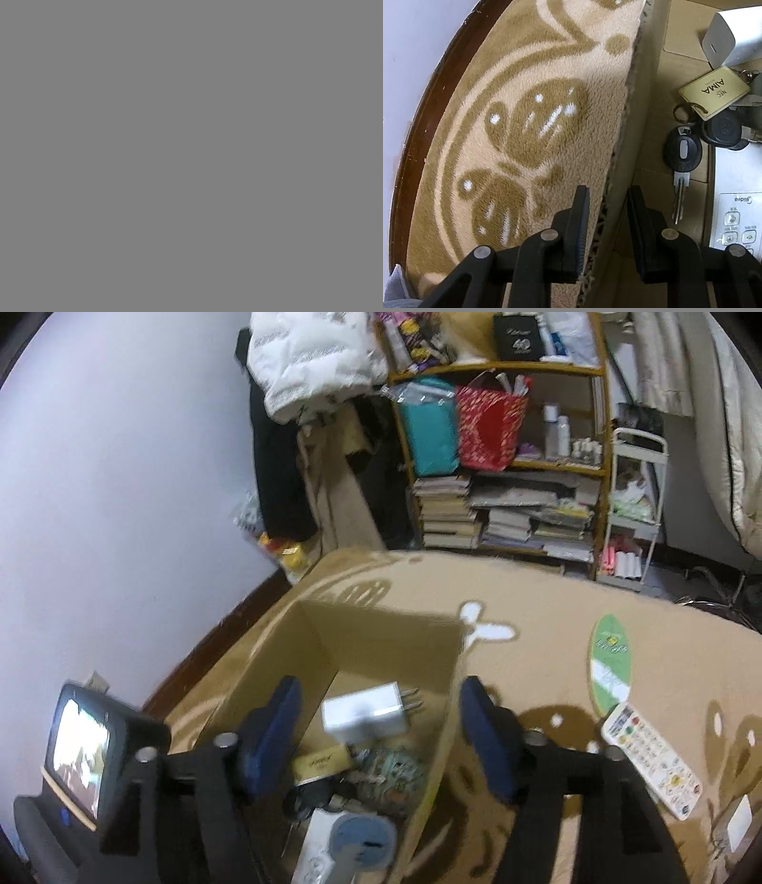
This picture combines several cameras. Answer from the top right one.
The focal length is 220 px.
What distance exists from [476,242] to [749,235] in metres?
0.245

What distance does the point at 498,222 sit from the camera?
201 mm

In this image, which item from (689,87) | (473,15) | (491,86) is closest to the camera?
(689,87)

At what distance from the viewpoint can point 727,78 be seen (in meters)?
0.122

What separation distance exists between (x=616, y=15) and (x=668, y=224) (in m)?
0.199

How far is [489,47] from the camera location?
249 millimetres

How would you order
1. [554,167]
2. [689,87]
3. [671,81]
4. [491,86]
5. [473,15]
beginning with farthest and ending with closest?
[473,15] → [491,86] → [554,167] → [671,81] → [689,87]

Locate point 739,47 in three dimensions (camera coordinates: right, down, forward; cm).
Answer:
(10.6, -6.8, 10.0)

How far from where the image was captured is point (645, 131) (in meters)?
0.156

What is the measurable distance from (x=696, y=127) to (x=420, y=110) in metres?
1.062

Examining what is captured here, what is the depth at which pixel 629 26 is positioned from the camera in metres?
0.182

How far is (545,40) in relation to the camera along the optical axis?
21.5 cm

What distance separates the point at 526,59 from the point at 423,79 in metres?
0.869

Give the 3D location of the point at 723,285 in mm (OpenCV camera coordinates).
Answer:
(48, 47, 53)

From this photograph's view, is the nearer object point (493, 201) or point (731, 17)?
point (731, 17)

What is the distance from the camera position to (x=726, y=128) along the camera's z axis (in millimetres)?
117

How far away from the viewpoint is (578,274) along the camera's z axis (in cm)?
6.7

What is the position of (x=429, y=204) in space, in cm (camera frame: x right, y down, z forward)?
(-18.8, 6.7, 23.9)

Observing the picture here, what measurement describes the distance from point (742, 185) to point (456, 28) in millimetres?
1110

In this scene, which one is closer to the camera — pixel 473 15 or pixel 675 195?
pixel 675 195

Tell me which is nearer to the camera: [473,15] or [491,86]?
[491,86]

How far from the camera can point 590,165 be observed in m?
0.172
